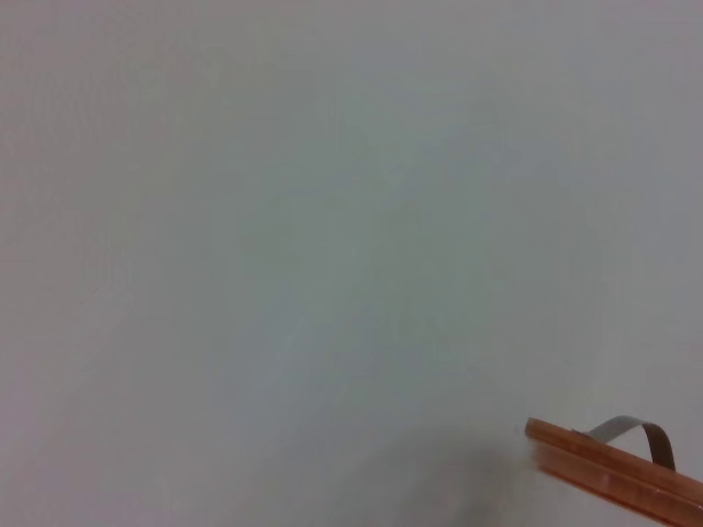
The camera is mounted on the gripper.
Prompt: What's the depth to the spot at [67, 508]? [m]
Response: 0.398 m.

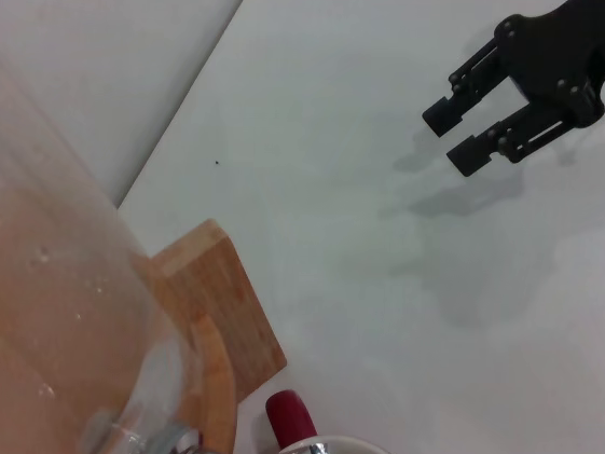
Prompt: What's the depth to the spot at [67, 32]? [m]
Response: 0.419 m.

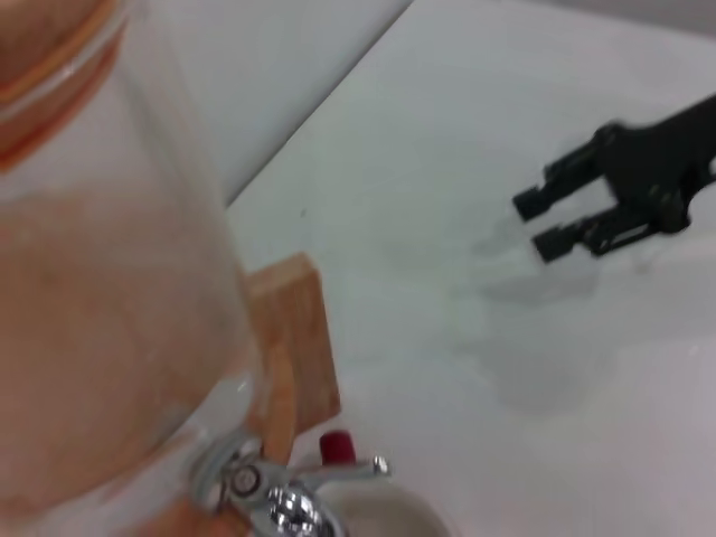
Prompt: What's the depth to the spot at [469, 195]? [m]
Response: 0.508 m.

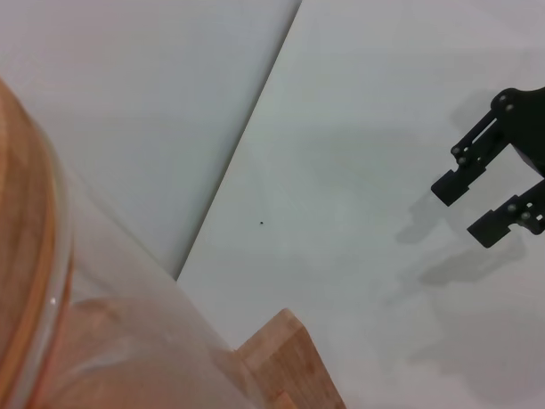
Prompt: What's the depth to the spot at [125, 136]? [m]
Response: 0.403 m.

